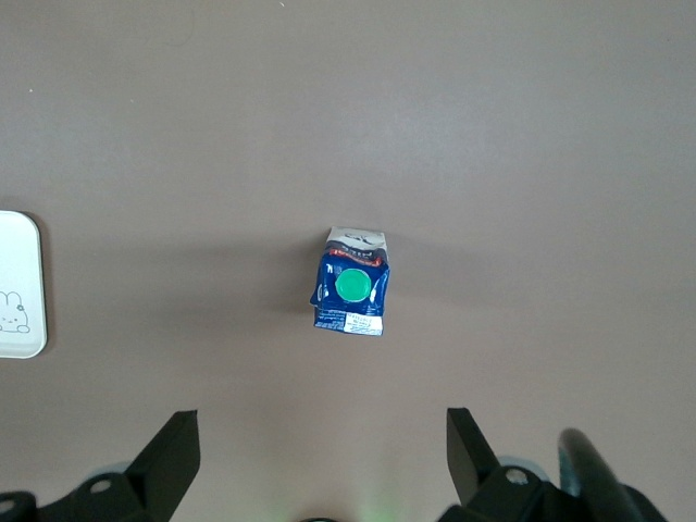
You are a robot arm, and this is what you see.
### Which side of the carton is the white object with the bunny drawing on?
To its left

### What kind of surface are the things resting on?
They are on a plain, smooth, greyish-beige surface.

### Can you tell how far pixel (420, 394) is from the camera, in mm?
651

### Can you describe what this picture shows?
A small blue and white carton with a green cap sits on a plain surface, with part of a white rounded object at the left edge and black gripper fingers at the bottom.

### What's the z-distance of the milk at (351, 282) from the camera, in mm?
407

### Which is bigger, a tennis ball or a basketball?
A basketball

### What is the depth value of pixel (679, 272), in mm?
613

### Based on this photo, what's the distance between pixel (679, 272) and the milk at (351, 282), in mm?
525

